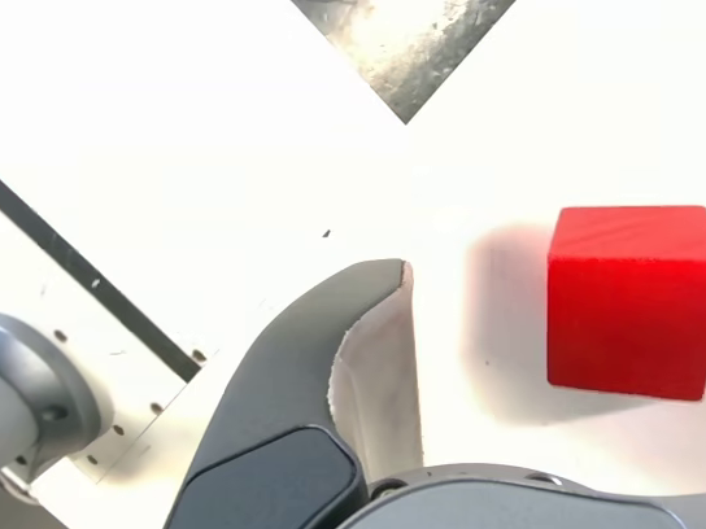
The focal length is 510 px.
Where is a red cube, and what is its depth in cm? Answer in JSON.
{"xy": [635, 300], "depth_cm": 12.0}
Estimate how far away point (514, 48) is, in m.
0.140
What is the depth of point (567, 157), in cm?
14.9
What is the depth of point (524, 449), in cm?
21.0
